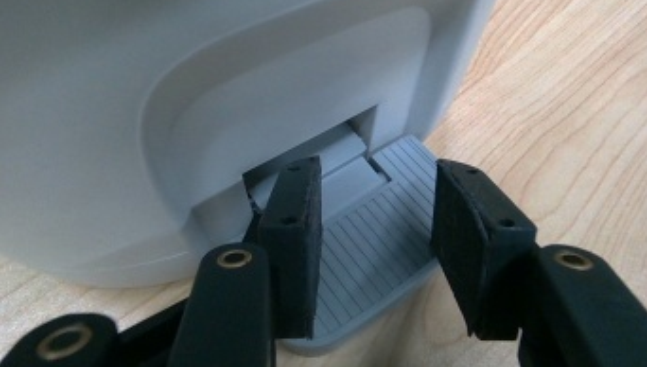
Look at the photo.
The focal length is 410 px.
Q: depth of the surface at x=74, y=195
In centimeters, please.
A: 7.1 cm.
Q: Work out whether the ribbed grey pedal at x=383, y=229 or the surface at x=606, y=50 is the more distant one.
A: It would be the surface at x=606, y=50.
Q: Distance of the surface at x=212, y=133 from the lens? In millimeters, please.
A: Roughly 76 mm.
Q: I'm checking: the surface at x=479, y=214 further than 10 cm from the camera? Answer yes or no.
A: no
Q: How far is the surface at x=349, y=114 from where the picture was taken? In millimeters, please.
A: Approximately 103 mm.
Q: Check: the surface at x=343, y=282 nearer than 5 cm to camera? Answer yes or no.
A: no
